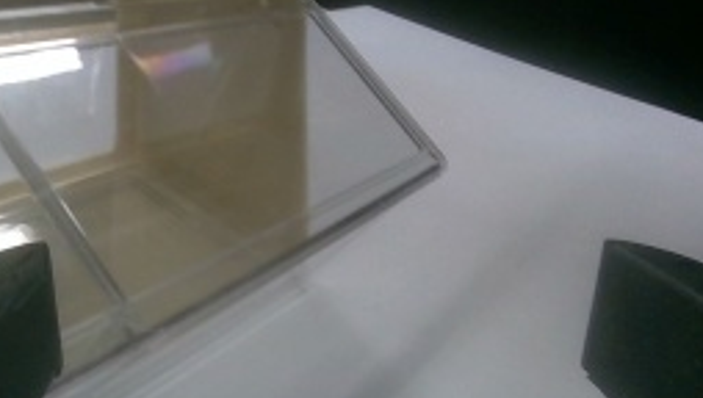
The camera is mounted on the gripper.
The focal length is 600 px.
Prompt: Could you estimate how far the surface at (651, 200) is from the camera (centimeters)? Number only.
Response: 43.0

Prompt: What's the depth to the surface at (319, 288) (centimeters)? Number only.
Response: 26.6

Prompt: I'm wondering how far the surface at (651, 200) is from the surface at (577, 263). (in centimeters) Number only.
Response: 12.8

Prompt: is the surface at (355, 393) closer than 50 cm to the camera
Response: yes

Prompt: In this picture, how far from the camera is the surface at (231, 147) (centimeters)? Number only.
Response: 27.3

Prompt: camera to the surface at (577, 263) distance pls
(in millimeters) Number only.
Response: 335

